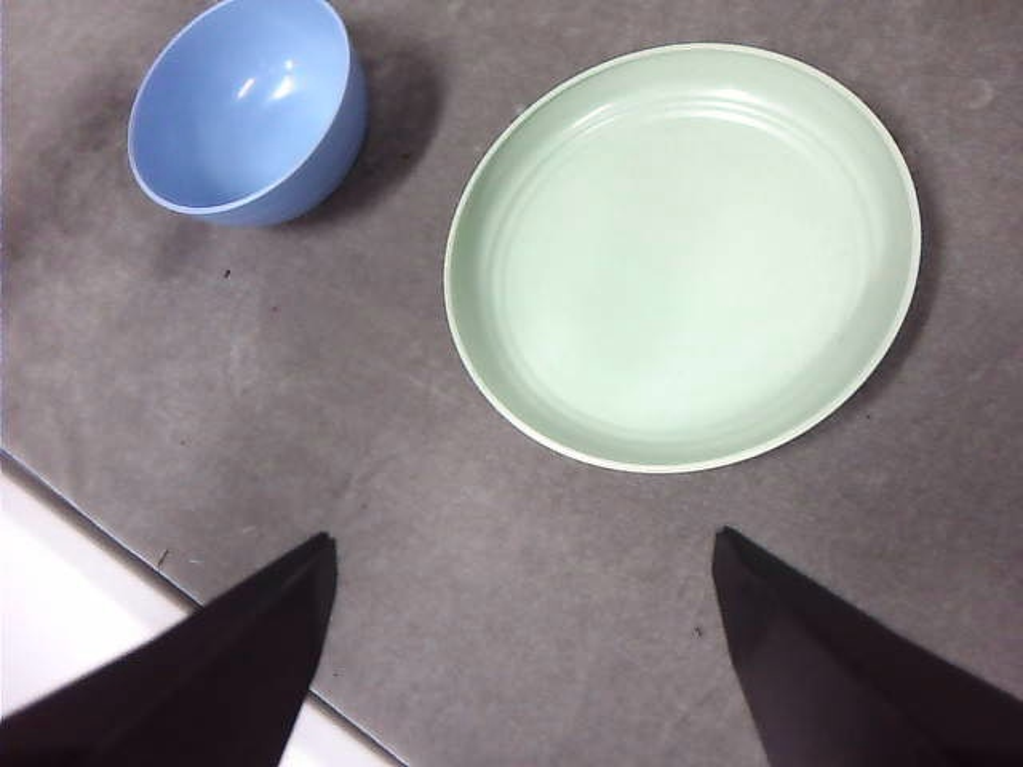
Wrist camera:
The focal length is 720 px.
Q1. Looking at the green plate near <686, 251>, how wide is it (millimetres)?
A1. Close to 199 millimetres.

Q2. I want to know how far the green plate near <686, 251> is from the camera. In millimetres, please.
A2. Roughly 331 millimetres from the viewpoint.

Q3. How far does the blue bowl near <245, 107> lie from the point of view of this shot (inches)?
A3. I'd say 16.9 inches.

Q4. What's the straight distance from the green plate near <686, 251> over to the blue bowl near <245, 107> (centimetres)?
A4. Around 27.9 centimetres.

